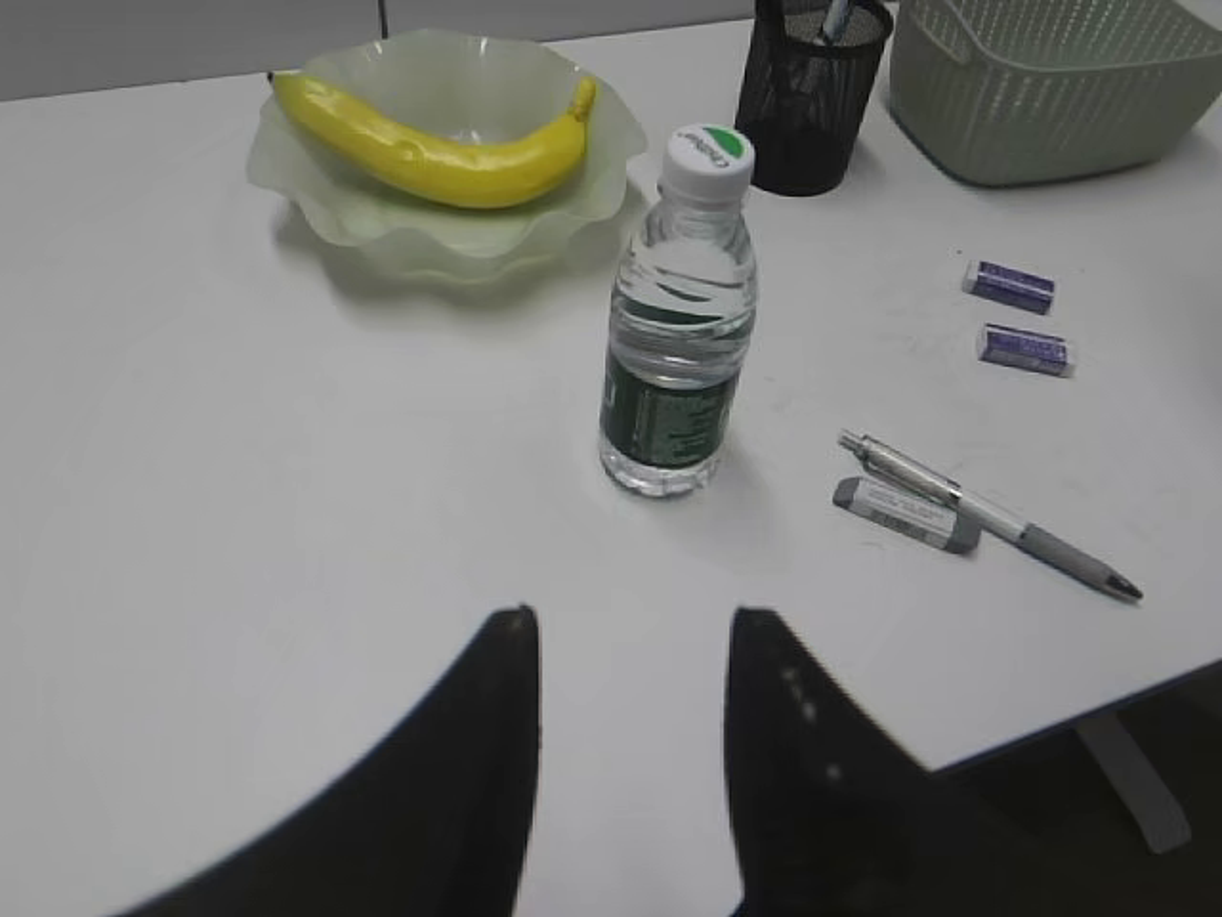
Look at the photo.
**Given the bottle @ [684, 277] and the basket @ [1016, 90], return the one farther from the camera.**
the basket

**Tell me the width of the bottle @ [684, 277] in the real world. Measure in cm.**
approximately 5 centimeters

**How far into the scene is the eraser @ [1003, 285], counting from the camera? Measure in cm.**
approximately 53 centimeters

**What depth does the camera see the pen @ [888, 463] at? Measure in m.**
approximately 0.45 meters

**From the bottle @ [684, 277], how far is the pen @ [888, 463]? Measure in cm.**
approximately 17 centimeters

